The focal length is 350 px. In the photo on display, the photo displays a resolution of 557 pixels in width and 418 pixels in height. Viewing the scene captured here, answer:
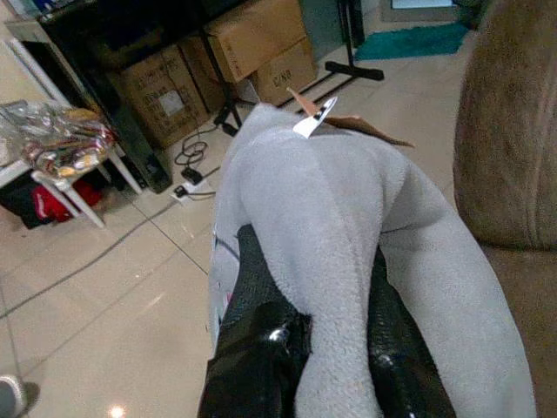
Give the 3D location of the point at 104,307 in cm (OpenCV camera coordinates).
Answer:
(-52.8, 30.5, 104.6)

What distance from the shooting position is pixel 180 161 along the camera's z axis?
1.522 metres

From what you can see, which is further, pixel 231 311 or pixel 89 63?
pixel 89 63

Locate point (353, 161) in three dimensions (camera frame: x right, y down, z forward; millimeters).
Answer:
(16, -10, 77)

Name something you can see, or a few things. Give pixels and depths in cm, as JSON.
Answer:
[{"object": "grey fabric", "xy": [348, 261], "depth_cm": 5.9}]

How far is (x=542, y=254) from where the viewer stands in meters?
0.398

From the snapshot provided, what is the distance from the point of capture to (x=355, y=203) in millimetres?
67

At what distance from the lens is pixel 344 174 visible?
71mm

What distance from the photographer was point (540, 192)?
357mm

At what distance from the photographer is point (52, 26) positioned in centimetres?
100.9

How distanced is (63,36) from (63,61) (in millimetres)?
79

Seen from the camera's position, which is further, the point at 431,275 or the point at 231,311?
the point at 431,275

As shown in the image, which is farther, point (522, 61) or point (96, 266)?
point (96, 266)

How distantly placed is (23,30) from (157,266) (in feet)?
3.010

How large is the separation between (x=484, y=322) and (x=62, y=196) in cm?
159.4

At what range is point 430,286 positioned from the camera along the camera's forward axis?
0.108 meters

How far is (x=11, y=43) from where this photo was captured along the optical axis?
4.121 ft

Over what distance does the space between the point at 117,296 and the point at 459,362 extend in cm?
113.0
